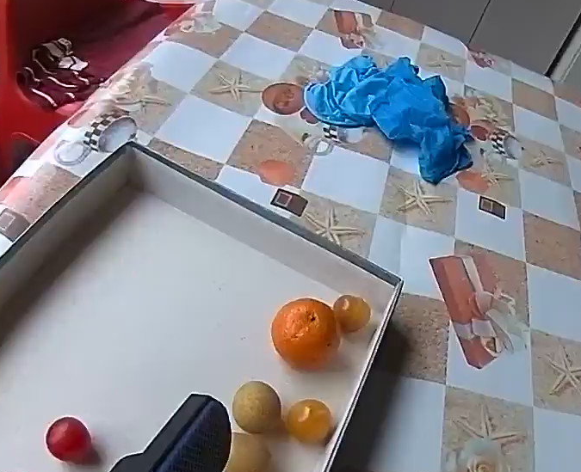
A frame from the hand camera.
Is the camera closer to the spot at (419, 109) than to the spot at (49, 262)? No.
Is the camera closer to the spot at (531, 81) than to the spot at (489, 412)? No.
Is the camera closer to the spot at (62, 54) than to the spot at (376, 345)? No.
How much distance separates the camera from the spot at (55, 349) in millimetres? About 281 millimeters from the camera.
